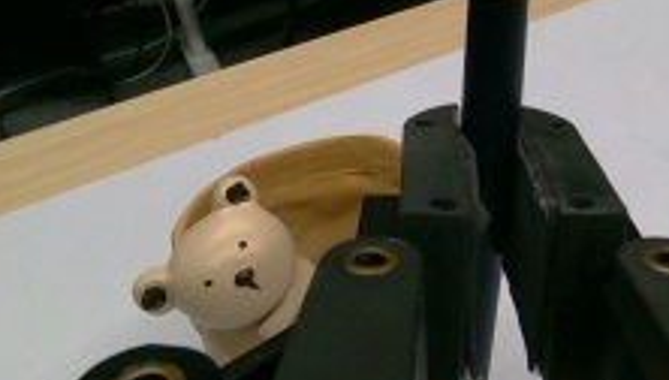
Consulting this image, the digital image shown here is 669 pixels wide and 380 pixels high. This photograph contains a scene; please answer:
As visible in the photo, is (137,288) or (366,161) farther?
(366,161)

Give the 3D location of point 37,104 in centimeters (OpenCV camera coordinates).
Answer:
(-71.2, -21.3, 171.9)

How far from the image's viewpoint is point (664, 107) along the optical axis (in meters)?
0.317

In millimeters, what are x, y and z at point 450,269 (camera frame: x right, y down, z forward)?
(14, 10, 78)

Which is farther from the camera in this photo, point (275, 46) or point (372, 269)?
point (275, 46)

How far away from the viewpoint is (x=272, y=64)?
17.39 inches

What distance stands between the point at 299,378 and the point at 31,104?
1.830 meters

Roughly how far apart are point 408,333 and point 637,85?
322mm

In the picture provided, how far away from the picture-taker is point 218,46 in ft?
5.815

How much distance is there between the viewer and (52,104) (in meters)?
1.711

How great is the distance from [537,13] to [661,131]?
0.571ft

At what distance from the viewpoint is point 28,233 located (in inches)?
12.56

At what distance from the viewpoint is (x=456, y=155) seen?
0.090 metres

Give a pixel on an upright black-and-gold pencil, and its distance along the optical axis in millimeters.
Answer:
[495, 46], 87 millimeters

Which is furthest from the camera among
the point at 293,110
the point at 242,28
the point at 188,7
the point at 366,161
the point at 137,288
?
the point at 242,28

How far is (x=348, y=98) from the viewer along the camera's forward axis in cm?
36.5

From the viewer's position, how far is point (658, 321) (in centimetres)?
6.0

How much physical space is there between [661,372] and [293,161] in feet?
0.523
